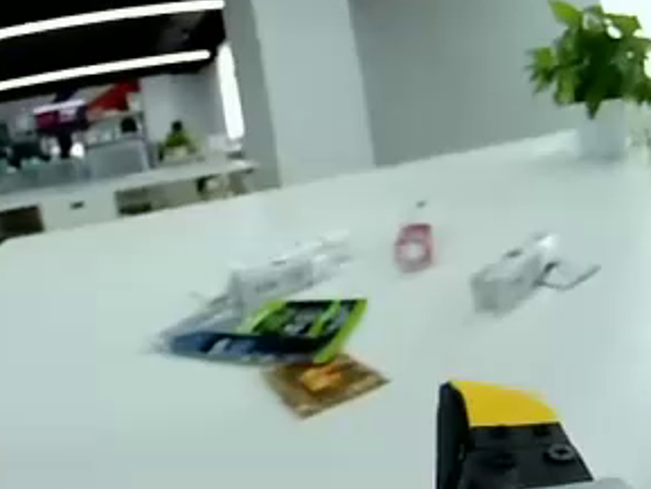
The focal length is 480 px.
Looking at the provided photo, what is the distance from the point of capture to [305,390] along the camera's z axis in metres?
0.290

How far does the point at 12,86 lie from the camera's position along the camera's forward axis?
4.022 m

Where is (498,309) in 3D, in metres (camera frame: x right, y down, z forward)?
(0.140, 0.054, 0.362)

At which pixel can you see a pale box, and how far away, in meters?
(512, 273), 0.364 meters

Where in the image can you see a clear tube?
(287,273)

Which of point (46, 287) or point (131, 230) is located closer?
point (46, 287)

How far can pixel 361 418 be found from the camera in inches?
10.25

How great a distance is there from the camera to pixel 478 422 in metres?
0.094

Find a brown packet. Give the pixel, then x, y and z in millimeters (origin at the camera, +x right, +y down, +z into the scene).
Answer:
[325, 384], at (3, 88, 295)

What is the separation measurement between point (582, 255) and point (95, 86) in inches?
200.07

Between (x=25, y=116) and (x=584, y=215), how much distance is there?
5142 mm

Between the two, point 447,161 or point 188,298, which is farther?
point 447,161

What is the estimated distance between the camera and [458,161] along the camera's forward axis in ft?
4.347

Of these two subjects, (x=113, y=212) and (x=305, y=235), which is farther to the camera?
(x=113, y=212)

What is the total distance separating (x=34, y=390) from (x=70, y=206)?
7.243 ft

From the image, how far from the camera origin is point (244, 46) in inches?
117.32

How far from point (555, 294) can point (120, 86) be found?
4.976m

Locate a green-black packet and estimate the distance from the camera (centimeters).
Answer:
(300, 327), 38.3 centimeters

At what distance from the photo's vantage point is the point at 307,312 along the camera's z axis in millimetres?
412

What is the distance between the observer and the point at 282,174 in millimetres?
2956

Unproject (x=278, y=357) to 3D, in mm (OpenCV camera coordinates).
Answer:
(-31, 81, 336)
